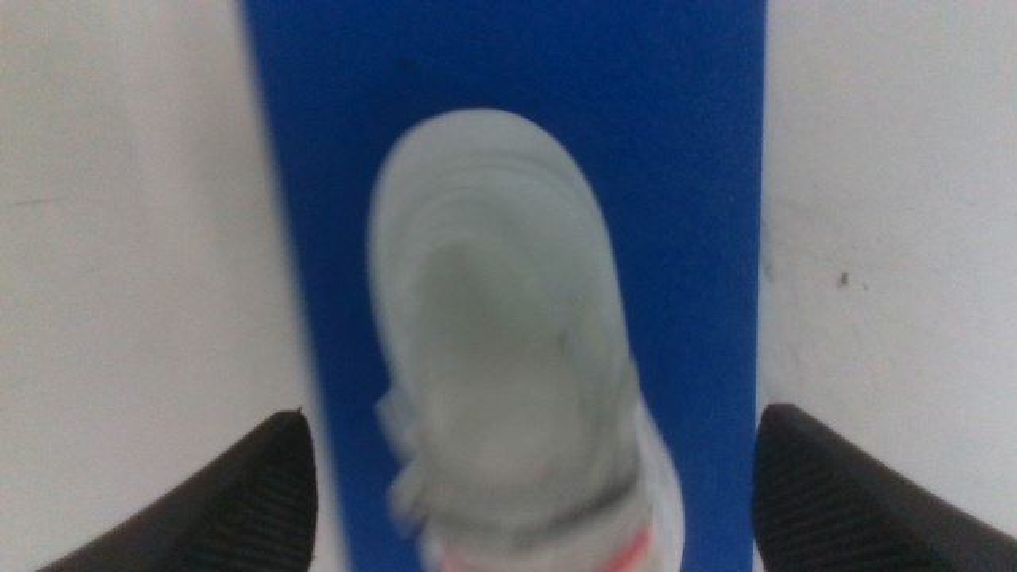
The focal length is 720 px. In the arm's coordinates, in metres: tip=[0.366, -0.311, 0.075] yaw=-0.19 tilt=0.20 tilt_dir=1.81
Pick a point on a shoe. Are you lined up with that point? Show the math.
Shoe: at (534, 490)
Going straight down, the gripper lands at: (546, 390)
Error right in the image ≈ -0.003 m
Error up in the image ≈ -0.022 m
Image right, in the arm's axes = (cos(yaw), sin(yaw)) = (cos(-0.19), sin(-0.19)) = (0.982, -0.189)
Image up, in the arm's axes = (-sin(yaw), cos(yaw)) = (0.189, 0.982)
Move = error right × image right + error up × image up = -0.003 × (0.982, -0.189) + (-0.022) × (0.189, 0.982) = (-0.007, -0.021) m
Target = tip + move = (0.366, -0.311) + (-0.007, -0.021) = (0.359, -0.332) m
Length of the move = √((-0.007)² + (-0.021)²) = 0.022 m
Lined up (within 0.02 m)? 0.022 ≥ 0.02, so no
